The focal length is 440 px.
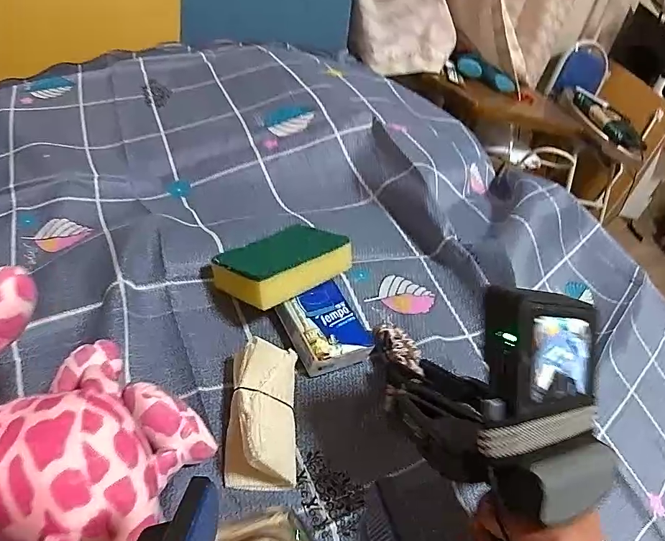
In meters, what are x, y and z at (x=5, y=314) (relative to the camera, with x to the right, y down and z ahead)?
(-0.144, 0.012, 0.157)

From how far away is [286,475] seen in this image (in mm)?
247

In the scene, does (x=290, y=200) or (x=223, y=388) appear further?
(x=290, y=200)

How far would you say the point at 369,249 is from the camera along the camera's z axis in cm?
45.6

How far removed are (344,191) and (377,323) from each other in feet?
0.671

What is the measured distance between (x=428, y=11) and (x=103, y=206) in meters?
0.889

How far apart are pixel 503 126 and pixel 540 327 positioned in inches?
39.17

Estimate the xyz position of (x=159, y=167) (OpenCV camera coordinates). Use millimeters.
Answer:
(-211, -137, 521)

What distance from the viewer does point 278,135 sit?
55.7 centimetres

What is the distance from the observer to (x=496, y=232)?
0.509 m

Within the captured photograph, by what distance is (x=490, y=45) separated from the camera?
0.984 meters

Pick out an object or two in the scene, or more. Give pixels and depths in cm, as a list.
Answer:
- pink spotted plush toy (7,436): 14.5 cm

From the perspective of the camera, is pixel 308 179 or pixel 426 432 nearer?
pixel 426 432

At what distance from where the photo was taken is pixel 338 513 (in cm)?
25.4

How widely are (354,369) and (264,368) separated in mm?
84

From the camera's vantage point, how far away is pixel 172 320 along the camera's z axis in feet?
1.078

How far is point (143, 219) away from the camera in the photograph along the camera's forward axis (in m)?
0.398

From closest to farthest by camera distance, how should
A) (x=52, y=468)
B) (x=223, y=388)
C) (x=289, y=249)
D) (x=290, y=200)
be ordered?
(x=52, y=468)
(x=223, y=388)
(x=289, y=249)
(x=290, y=200)
